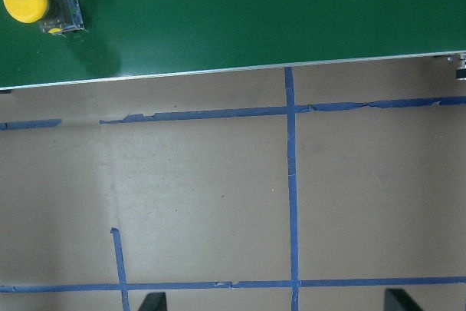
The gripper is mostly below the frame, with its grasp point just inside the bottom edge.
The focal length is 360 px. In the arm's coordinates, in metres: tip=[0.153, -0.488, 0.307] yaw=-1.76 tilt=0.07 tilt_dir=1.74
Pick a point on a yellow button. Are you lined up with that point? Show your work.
Yellow button: at (24, 0)
Going straight down, the gripper lands at: (271, 180)
Error right in the picture ≈ -0.224 m
Error up in the picture ≈ 0.192 m
Picture right, in the arm's axes = (cos(yaw), sin(yaw)) = (cos(-1.76), sin(-1.76)) = (-0.188, -0.982)
Picture up, in the arm's axes = (-sin(yaw), cos(yaw)) = (0.982, -0.188)
Move = error right × picture right + error up × picture up = -0.224 × (-0.188, -0.982) + 0.192 × (0.982, -0.188) = (0.231, 0.184) m
Goal = tip + move = (0.153, -0.488) + (0.231, 0.184) = (0.384, -0.304) m
Distance to move = √(0.231² + 0.184²) = 0.295 m
Lined up (within 0.02 m)? 0.295 ≥ 0.02, so no
